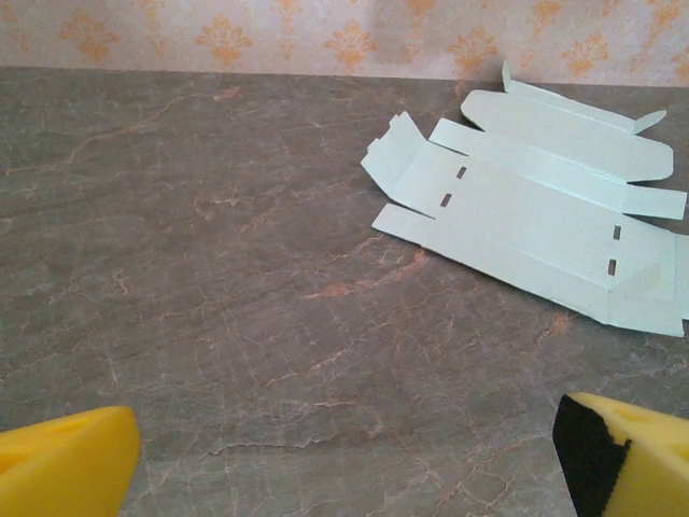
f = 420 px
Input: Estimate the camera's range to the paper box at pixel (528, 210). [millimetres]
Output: 379 millimetres
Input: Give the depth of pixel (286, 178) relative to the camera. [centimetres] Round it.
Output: 38 centimetres
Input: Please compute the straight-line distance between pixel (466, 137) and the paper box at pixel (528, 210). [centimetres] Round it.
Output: 11 centimetres
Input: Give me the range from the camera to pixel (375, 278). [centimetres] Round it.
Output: 32 centimetres
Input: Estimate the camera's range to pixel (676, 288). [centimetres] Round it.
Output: 34 centimetres
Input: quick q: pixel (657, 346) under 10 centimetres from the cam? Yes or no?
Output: no
